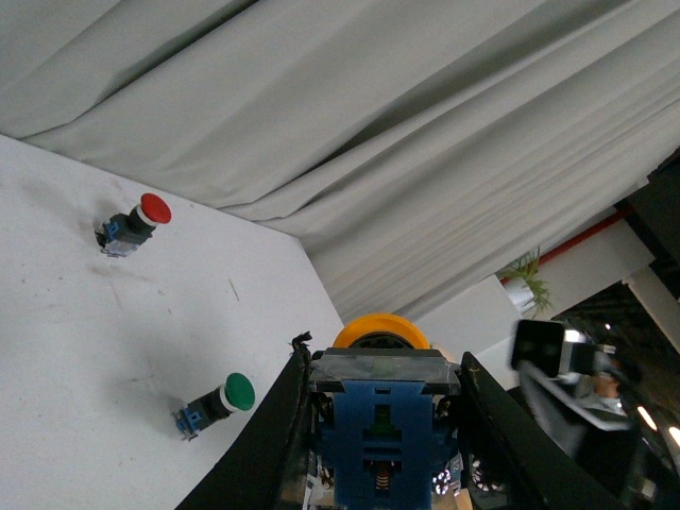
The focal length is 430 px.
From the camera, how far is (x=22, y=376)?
31.2 centimetres

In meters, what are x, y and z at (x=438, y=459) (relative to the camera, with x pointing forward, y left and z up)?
(0.084, -0.019, -0.039)

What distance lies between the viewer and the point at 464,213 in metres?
1.115

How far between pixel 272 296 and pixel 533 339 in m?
0.554

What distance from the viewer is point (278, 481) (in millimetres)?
62

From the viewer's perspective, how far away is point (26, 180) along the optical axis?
41.1cm

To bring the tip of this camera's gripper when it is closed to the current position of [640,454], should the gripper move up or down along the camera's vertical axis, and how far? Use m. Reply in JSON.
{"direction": "down", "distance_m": 0.077}

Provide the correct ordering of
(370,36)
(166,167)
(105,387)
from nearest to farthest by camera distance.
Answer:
(105,387) → (370,36) → (166,167)

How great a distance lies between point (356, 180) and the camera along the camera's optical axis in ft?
2.677

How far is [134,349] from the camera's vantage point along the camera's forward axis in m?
0.418

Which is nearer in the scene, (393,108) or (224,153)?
(224,153)

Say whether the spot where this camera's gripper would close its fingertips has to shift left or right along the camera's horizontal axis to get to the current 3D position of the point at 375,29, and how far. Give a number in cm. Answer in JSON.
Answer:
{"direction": "right", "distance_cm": 3.2}

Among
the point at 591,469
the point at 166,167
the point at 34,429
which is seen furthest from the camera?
the point at 166,167

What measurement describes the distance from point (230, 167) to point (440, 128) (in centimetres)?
38.4

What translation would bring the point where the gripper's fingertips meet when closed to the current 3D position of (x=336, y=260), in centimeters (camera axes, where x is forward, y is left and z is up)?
(95.2, 2.0, 2.2)

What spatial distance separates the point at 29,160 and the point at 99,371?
0.232m

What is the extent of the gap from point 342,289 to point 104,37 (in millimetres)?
952

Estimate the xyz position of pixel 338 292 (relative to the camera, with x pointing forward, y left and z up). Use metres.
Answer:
(1.240, 0.007, -0.092)

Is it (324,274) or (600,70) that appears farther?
(324,274)

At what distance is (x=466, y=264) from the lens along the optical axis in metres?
1.620

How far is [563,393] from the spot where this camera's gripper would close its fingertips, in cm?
19.2

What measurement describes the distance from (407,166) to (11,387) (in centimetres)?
67.9

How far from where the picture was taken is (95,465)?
1.062ft

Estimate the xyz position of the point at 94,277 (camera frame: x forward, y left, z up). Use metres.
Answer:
(0.423, 0.248, -0.017)

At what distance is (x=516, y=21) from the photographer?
59.9 centimetres

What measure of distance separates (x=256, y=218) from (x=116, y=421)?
0.506 m
